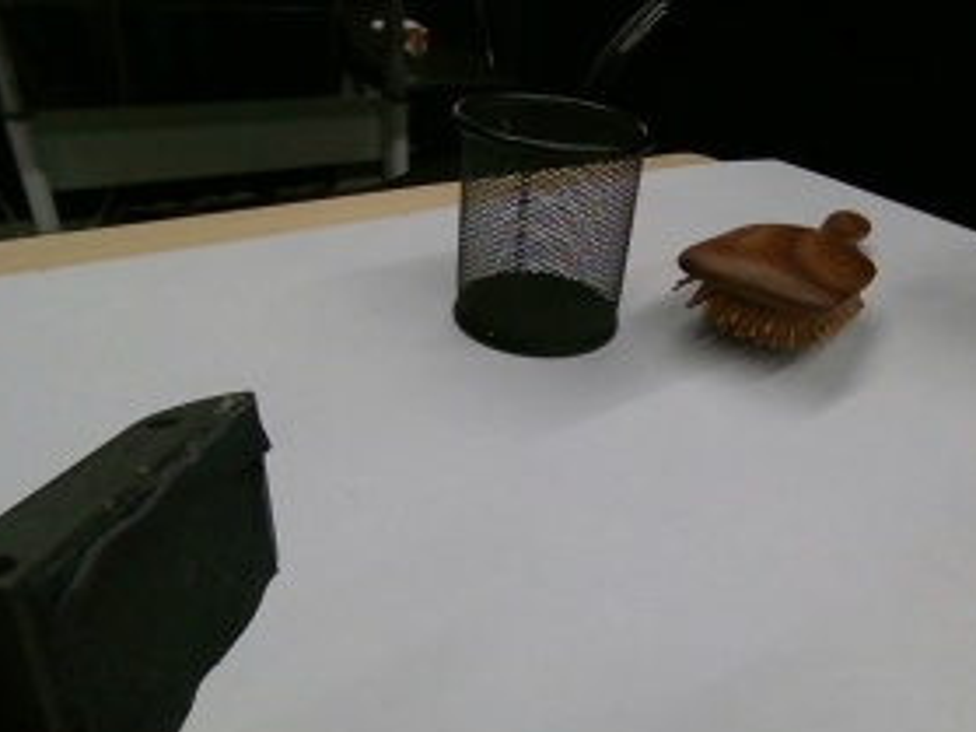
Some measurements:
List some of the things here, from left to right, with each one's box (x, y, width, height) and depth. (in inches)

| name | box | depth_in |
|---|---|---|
| black mesh pen holder | [455, 95, 196, 262] | 12.3 |
| wooden hair brush | [675, 210, 203, 140] | 13.6 |

